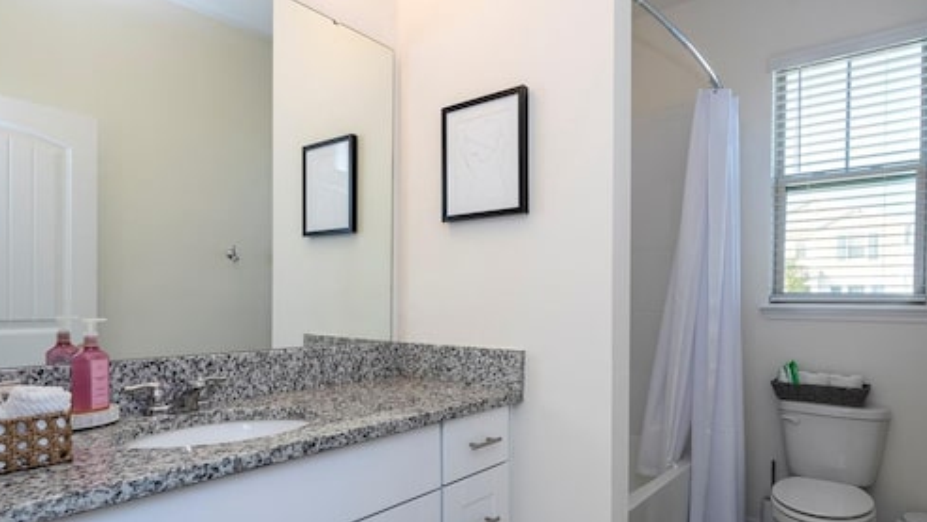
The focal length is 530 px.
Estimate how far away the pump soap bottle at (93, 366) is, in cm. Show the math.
Edges: (89, 318), (92, 413)
Real span ≈ 20.4 cm
Span in pixels = √((92 - 89)² + (413 - 318)²) = 95 px
Depth = focal length · real span / span in pixels = 530 · 20.4 / 95 = 113.8 cm
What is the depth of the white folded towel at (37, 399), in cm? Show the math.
Edges: (3, 402), (71, 398)
Real span ≈ 11.1 cm
Span in pixels = √((71 - 3)² + (402 - 398)²) = 68 px
Depth = focal length · real span / span in pixels = 530 · 11.1 / 68 = 86.5 cm
